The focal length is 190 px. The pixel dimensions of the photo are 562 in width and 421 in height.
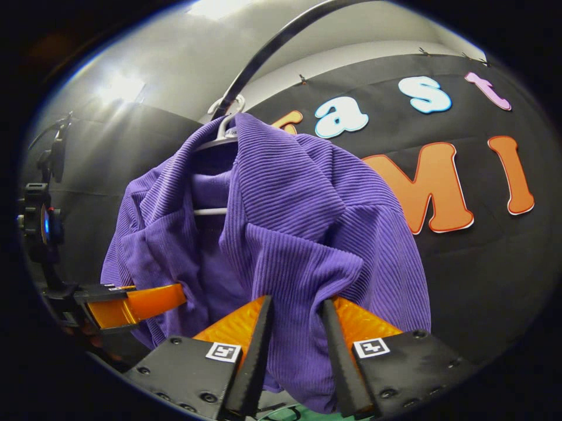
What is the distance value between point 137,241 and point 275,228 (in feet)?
0.659

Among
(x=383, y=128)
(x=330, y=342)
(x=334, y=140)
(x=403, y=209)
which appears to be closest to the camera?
(x=330, y=342)

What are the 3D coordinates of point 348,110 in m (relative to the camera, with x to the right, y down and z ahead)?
(0.282, -0.491, 0.663)

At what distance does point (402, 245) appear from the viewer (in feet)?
0.417

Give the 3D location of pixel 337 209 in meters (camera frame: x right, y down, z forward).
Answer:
(0.044, -0.001, 0.141)

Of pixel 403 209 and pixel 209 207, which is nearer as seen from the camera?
pixel 209 207

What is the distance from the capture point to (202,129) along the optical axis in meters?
0.223

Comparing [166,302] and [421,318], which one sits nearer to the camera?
[421,318]

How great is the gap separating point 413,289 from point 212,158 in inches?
10.91

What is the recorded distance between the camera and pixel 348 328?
80 millimetres

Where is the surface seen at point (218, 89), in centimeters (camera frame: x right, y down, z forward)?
(-91.4, -193.2, 199.9)

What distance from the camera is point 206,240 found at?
238 millimetres

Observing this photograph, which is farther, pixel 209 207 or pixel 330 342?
pixel 209 207

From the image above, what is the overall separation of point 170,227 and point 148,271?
0.252ft

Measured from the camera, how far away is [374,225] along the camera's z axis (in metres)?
0.141

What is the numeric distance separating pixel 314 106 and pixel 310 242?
90.3cm

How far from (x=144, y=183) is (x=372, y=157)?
645mm

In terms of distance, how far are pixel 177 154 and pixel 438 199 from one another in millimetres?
643

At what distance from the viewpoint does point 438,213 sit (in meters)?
0.415

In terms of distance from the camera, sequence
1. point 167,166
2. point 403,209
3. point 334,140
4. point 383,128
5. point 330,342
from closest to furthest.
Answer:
1. point 330,342
2. point 167,166
3. point 403,209
4. point 383,128
5. point 334,140

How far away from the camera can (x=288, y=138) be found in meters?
0.180

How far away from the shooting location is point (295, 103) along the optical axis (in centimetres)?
86.0

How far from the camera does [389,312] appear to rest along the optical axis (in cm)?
10.9
